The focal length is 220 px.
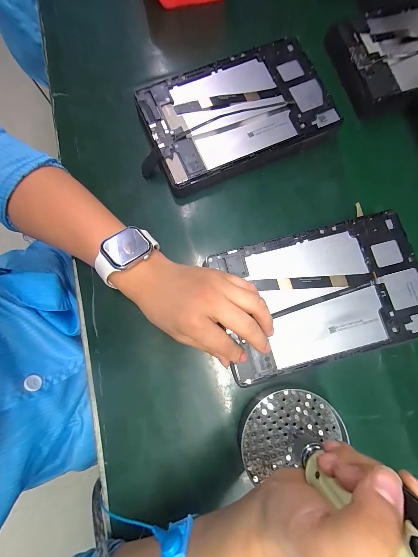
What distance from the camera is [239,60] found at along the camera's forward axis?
0.30 m

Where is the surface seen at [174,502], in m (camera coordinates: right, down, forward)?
(-0.038, 0.251, 0.249)

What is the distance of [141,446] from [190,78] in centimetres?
46.7

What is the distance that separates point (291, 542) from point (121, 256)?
0.24 m

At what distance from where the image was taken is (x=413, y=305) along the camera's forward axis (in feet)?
0.83

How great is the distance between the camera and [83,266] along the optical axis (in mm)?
280

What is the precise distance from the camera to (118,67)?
629mm

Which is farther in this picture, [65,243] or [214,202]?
[214,202]

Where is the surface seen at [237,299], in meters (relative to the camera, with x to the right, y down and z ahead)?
(0.028, 0.020, 0.212)

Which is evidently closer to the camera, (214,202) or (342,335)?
(342,335)

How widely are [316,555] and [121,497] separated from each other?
0.704 ft

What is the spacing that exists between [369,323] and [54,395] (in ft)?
1.32

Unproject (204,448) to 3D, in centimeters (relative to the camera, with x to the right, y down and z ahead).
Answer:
(-0.5, 19.7, 25.8)

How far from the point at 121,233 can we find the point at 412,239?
0.37 m

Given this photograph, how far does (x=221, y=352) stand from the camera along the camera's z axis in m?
0.22

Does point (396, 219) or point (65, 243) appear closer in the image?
point (65, 243)

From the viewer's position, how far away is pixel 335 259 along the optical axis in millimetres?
262

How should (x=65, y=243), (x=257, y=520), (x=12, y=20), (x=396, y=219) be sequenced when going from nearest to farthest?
(x=257, y=520)
(x=65, y=243)
(x=396, y=219)
(x=12, y=20)

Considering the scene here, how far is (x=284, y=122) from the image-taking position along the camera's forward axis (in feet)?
0.95

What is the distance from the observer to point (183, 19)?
364 millimetres

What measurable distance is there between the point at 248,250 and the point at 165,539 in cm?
28.4

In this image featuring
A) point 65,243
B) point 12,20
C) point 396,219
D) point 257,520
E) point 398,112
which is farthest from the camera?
point 12,20

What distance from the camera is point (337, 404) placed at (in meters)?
0.27
